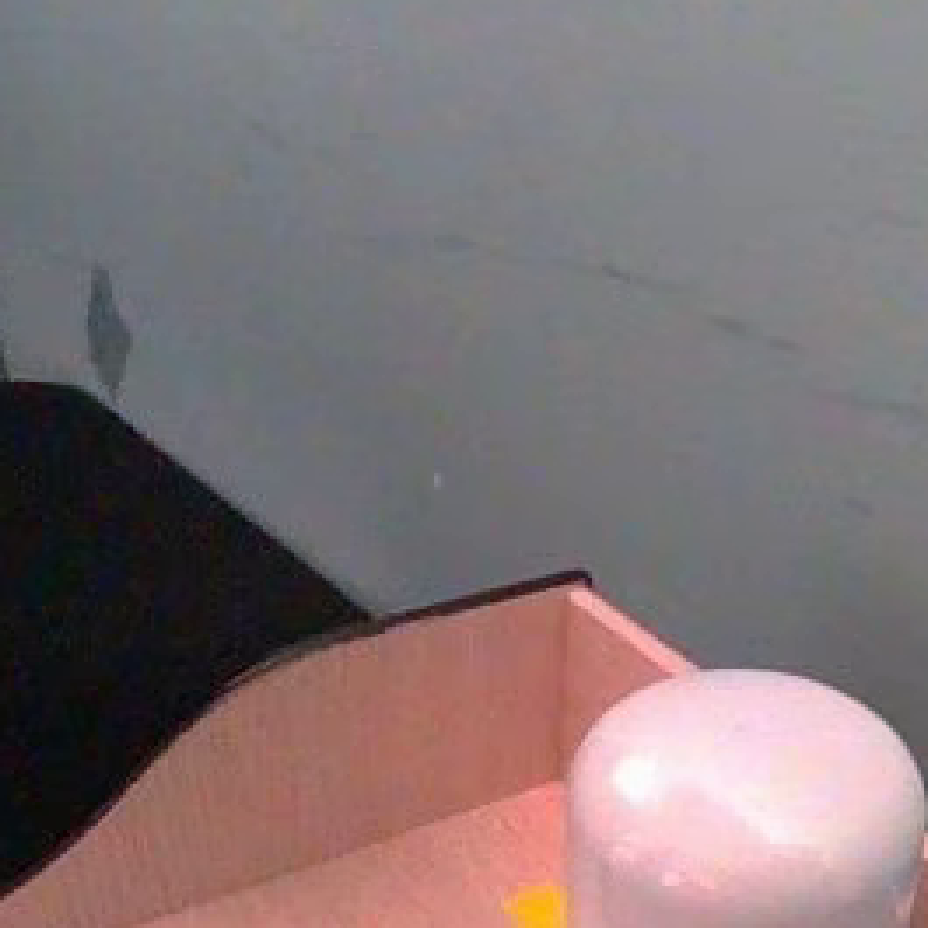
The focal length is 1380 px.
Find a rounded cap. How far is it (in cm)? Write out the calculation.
Pixel: (747, 810)
Opposite edges: (569, 871), (915, 871)
Span in the image = 915 - 569 = 346 px
True span ~ 3.2 cm
Depth = focal length * true span / span in the image = 1380 * 3.2 / 346 = 12.8 cm
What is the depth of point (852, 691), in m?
0.38
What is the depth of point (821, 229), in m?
0.34
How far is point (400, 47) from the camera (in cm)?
45.6
